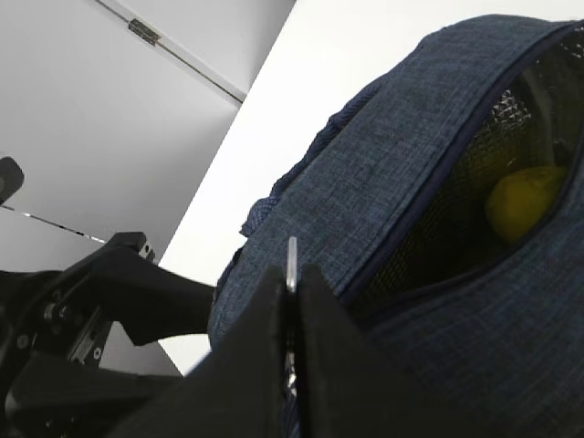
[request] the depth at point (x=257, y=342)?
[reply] I'd say 81 millimetres.
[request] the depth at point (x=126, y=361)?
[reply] I'd say 871 millimetres.
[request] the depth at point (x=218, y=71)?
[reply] I'd say 738 millimetres.
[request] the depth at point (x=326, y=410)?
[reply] I'd say 61 millimetres.
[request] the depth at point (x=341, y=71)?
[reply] I'd say 593 millimetres.
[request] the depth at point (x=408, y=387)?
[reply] I'd say 68 millimetres.
